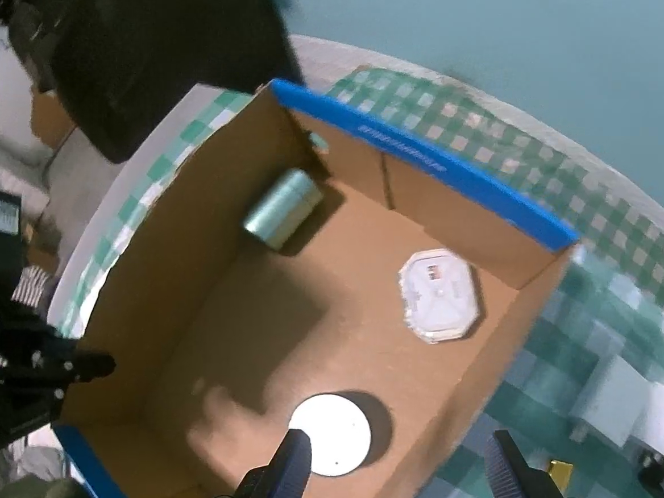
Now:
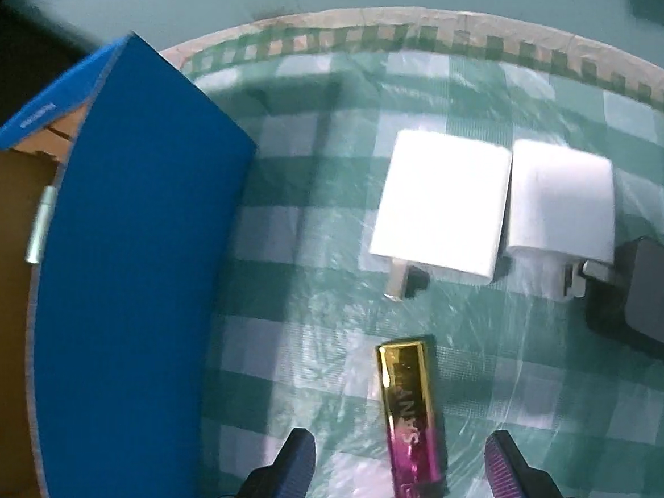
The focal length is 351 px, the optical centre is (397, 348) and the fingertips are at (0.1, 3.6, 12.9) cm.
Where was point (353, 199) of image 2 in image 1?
[566, 367]
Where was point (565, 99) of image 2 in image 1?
out of view
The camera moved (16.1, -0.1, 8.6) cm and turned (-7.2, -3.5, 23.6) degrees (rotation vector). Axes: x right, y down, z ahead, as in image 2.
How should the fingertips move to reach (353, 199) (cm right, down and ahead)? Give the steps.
Same point in image 1: (566, 367)
Lens distortion: too large to triangulate
Depth by eye: about 15.9 cm
Right of the camera: about -2.1 cm
Down from the camera: about -7.3 cm
Offset = (right, down, depth) - fingertips = (-2.1, -7.3, 15.9) - (0.1, 3.6, 12.9) = (-2.2, -10.9, 3.0) cm
Between the fingers? no
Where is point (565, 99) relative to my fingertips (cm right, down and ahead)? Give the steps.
Same point in image 1: out of view, so can't triangulate
Depth by eye: about 14.1 cm
Right of the camera: about 9.3 cm
Down from the camera: about -13.8 cm
Offset = (right, down, depth) - fingertips = (9.3, -13.8, 14.1) - (0.1, 3.6, 12.9) = (9.2, -17.4, 1.2) cm
Between the fingers? no
